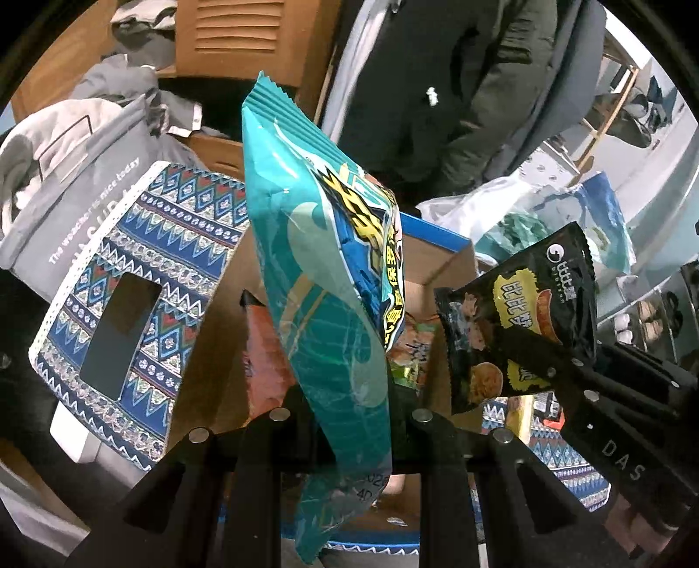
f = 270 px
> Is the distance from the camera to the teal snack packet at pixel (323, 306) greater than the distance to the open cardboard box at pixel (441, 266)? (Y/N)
N
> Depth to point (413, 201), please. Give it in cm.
about 57.3 cm
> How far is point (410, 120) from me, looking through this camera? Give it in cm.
about 42.8 cm
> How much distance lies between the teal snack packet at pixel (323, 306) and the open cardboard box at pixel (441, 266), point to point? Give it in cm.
about 29.5 cm
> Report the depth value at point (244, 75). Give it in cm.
about 43.8 cm
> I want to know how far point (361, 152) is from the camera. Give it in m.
about 0.474 m
